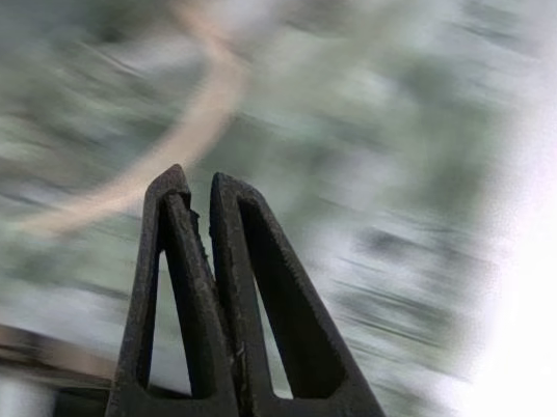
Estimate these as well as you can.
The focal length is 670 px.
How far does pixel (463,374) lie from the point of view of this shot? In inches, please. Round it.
Estimated at 16 inches.
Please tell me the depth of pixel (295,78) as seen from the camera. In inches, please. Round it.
That's 15 inches.
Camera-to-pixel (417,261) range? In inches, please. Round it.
15 inches or so.
